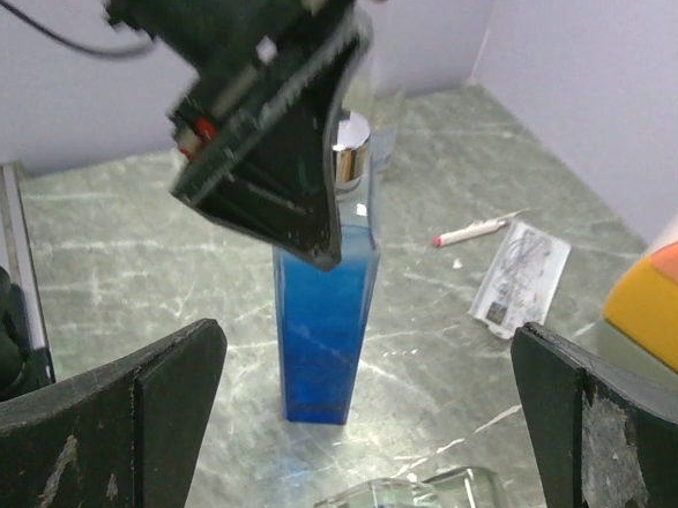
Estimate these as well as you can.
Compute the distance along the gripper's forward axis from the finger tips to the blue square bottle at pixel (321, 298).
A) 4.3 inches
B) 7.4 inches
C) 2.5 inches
A)
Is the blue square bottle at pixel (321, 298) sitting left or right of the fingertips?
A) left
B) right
A)
